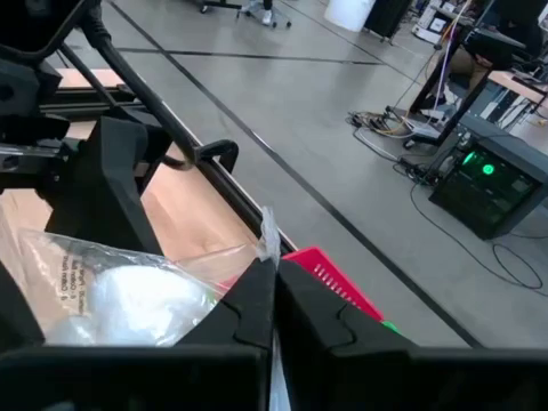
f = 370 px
How far is the spot at <339, 207> from me, looking through this camera (meters)? Answer: approximately 2.34 meters
Is the spot at <542, 183> nearer the camera than the spot at <526, 343>, or is it the reverse? Answer: the spot at <526, 343>
Which sits in front relative to the camera, the spot at <379, 210> or the spot at <490, 102>? Answer: the spot at <379, 210>
